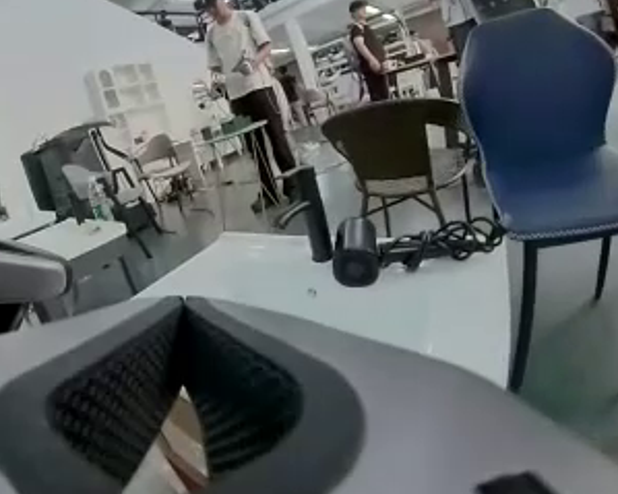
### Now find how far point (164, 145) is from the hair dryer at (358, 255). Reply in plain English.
I'd say 3.01 m.

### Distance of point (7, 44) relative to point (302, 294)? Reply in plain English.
approx 3.48 m

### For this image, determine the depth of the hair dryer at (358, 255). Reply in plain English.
Depth: 0.50 m.

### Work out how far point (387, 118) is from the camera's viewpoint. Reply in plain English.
Point (387, 118) sits about 0.93 m away.

